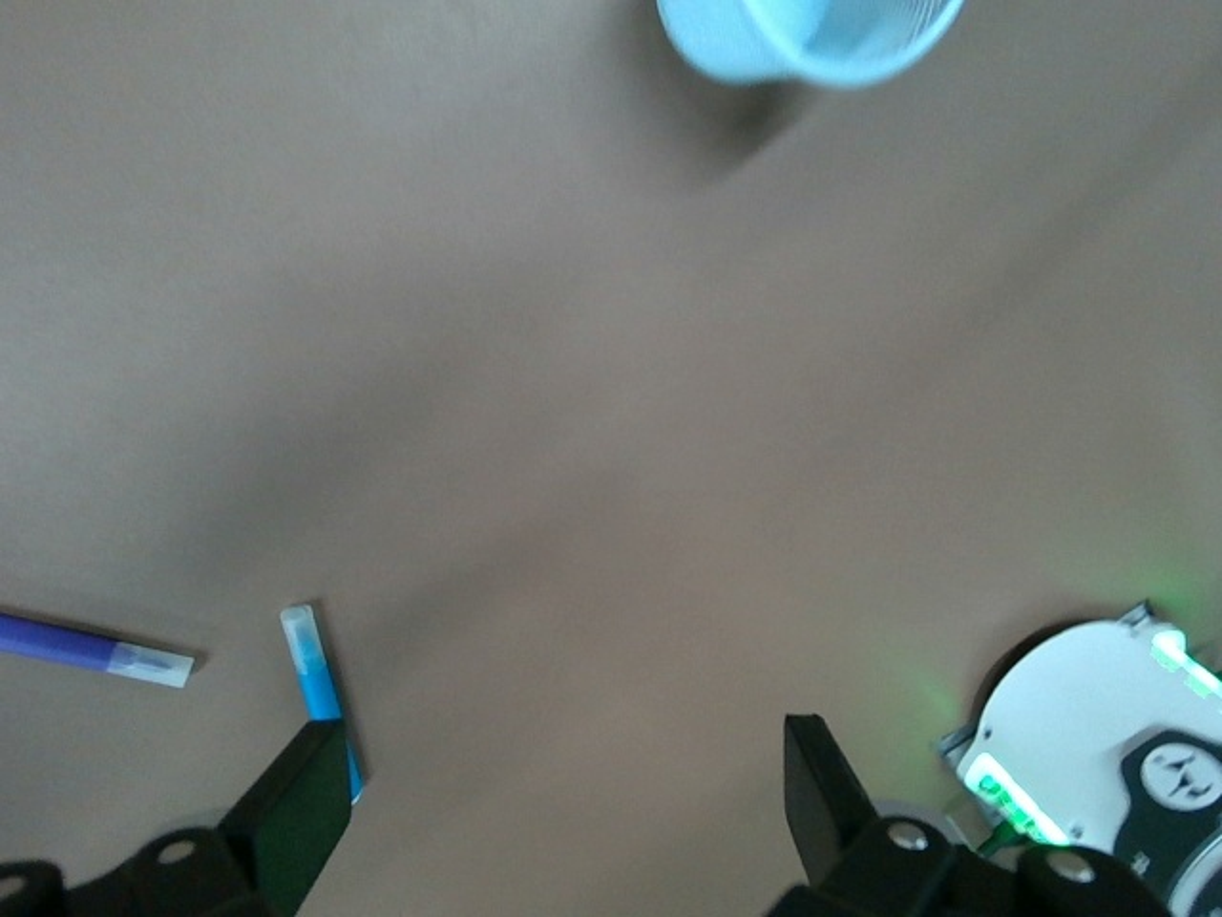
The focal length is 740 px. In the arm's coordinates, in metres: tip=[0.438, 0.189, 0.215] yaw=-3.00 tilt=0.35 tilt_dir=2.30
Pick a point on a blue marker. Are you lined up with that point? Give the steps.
Blue marker: pixel (302, 639)
Going straight down, the gripper lands at: (499, 411)
Gap right in the image ≈ -0.110 m
Gap up in the image ≈ -0.112 m
Image right, in the arm's axes = (cos(yaw), sin(yaw)) = (cos(-3.00), sin(-3.00)) = (-0.990, -0.141)
Image up, in the arm's axes = (-sin(yaw), cos(yaw)) = (0.141, -0.990)
Move = gap right × image right + gap up × image up = -0.110 × (-0.990, -0.141) + (-0.112) × (0.141, -0.990) = (0.093, 0.126) m
Target = tip + move = (0.438, 0.189) + (0.093, 0.126) = (0.531, 0.315) m
Distance to move = √(0.093² + 0.126²) = 0.157 m
Lined up (within 0.02 m)? 0.157 ≥ 0.02, so no
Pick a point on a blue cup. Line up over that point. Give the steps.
Blue cup: pixel (825, 42)
Going straight down, the gripper lands at: (499, 411)
Gap right in the image ≈ 0.143 m
Gap up in the image ≈ 0.158 m
Image right, in the arm's axes = (cos(yaw), sin(yaw)) = (cos(-3.00), sin(-3.00)) = (-0.990, -0.141)
Image up, in the arm's axes = (-sin(yaw), cos(yaw)) = (0.141, -0.990)
Move = gap right × image right + gap up × image up = 0.143 × (-0.990, -0.141) + 0.158 × (0.141, -0.990) = (-0.119, -0.177) m
Target = tip + move = (0.438, 0.189) + (-0.119, -0.177) = (0.319, 0.012) m
Distance to move = √((-0.119)² + (-0.177)²) = 0.213 m
Lined up before the move (within 0.02 m)? 0.213 ≥ 0.02, so no
